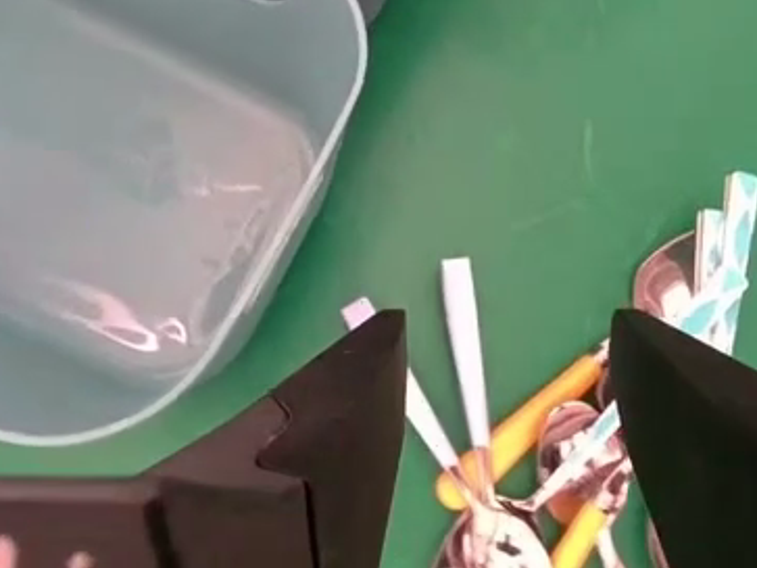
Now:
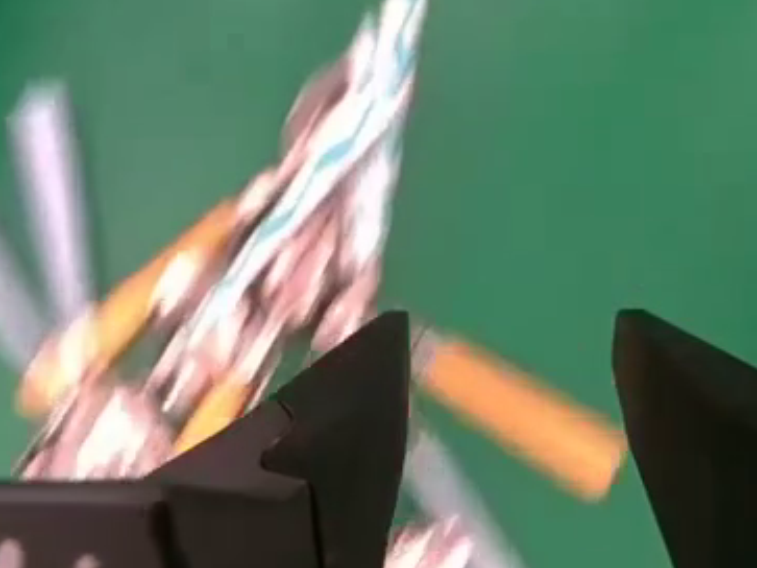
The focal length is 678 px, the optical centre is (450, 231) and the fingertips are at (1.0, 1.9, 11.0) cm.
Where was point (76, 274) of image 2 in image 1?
[480, 409]
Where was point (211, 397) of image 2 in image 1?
[583, 518]
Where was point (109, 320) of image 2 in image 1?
[502, 447]
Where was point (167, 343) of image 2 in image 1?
[548, 469]
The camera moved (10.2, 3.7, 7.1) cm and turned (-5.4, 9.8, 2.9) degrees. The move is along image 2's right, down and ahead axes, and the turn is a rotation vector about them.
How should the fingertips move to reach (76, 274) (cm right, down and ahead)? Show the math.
In image 1: (480, 409)
Lens distortion: small
Corrected for the turn = (480, 409) rotated by (5.4, -9.8, -2.9) degrees = (371, 344)
Shift in x = 371 - 76 = 295 px
Pixels from centre = 371 - 450 = -79 px
Depth = (focal length * move right - pixels from centre * move ahead) / shift = (678 * 10.2 - (-79) * 7.1) / 295 = (6915.6 - (-560.9)) / 295 = 7476.5 / 295 = 25.3 cm
Right of the camera = (x - centre x) * depth / focal length = (76 - 450) * 25.3 / 678 = -14.0 cm
Down from the camera = (y - centre y) * depth / focal length = (274 - 231) * 25.3 / 678 = 1.6 cm
Offset = (right, down, depth) - fingertips = (-14.0, 1.6, 25.3) - (1.0, 1.9, 11.0) = (-15.0, -0.3, 14.3) cm
Between the fingers? no
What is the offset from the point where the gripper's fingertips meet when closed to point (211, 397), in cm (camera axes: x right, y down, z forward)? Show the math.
In image 1: (583, 518)
Lens distortion: small
Corrected for the turn = (583, 518) rotated by (5.4, -9.8, -2.9) degrees = (475, 437)
Shift in x = 475 - 211 = 264 px
Pixels from centre = 475 - 450 = 25 px
Depth = (focal length * move right - pixels from centre * move ahead) / shift = (678 * 10.2 - 25 * 7.1) / 264 = (6915.6 - 177.5) / 264 = 6738.1 / 264 = 25.5 cm
Right of the camera = (x - centre x) * depth / focal length = (211 - 450) * 25.5 / 678 = -9.0 cm
Down from the camera = (y - centre y) * depth / focal length = (397 - 231) * 25.5 / 678 = 6.2 cm
Offset = (right, down, depth) - fingertips = (-9.0, 6.2, 25.5) - (1.0, 1.9, 11.0) = (-10.0, 4.3, 14.5) cm
Between the fingers? no
